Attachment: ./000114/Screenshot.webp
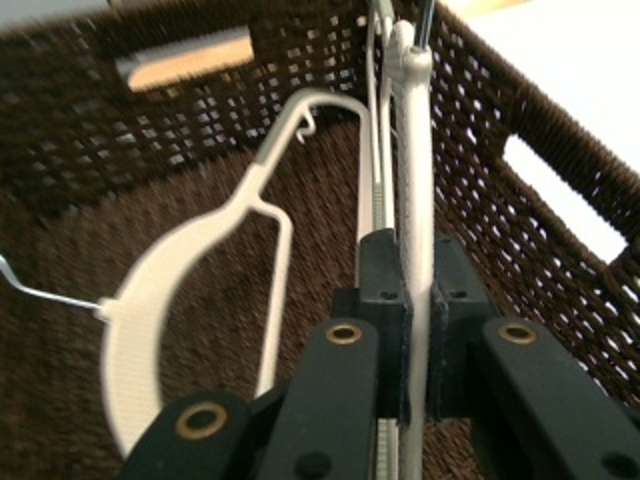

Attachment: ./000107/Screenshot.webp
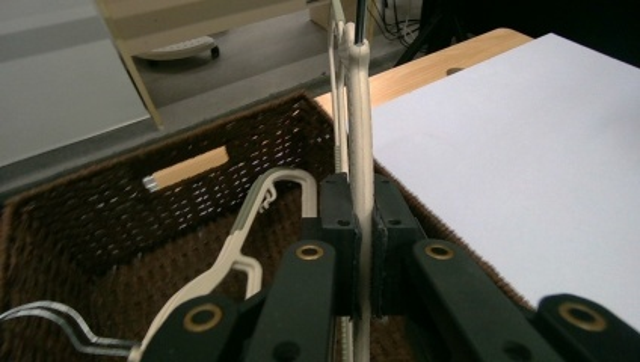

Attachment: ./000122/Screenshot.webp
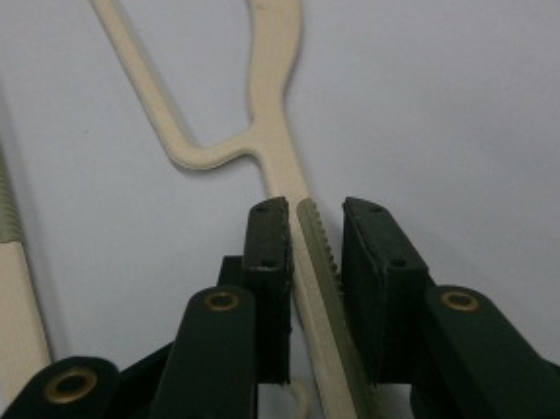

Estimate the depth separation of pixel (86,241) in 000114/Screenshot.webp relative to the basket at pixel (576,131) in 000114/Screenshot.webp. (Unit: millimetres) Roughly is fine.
Approx. 114 millimeters
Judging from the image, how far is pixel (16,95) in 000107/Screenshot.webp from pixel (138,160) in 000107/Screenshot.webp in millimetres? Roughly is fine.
Approx. 1156 millimeters
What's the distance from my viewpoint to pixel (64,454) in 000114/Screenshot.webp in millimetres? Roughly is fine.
Approx. 224 millimeters
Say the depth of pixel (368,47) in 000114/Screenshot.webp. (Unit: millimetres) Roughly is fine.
Approx. 307 millimeters
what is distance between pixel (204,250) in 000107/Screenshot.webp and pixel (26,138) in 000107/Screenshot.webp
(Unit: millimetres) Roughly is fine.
Approx. 1228 millimeters
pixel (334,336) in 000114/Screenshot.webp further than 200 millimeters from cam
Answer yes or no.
No
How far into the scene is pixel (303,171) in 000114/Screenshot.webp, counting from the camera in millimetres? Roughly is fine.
Approx. 319 millimeters
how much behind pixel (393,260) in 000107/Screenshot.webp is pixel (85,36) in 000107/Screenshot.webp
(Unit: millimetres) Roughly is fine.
Approx. 980 millimeters
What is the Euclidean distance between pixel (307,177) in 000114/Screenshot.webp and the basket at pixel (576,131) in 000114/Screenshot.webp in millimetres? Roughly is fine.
Approx. 183 millimeters
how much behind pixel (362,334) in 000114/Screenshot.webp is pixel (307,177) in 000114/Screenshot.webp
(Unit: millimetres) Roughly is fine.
Approx. 244 millimeters
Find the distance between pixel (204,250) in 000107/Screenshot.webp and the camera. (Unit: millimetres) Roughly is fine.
Approx. 338 millimeters
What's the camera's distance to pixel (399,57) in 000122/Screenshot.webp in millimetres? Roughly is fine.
Approx. 140 millimeters
